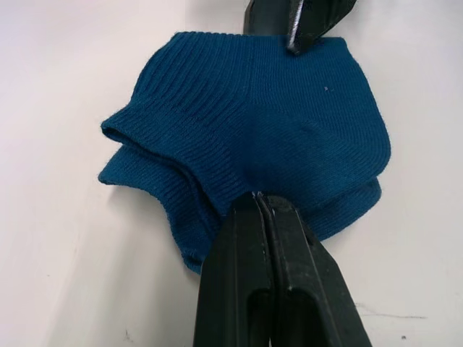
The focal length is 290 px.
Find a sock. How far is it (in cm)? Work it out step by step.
Position in the image: (228, 116)
Endpoints: (100, 175), (375, 103)
Size in the image = √((375 − 100)² + (175 − 103)²) = 284 px
Physical size ≈ 10.7 cm
Depth = focal length × physical size ÷ size in the image = 290 × 10.7 ÷ 284 = 10.9 cm
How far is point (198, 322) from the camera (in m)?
0.054
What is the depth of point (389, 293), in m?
0.090
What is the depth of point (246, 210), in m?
0.079
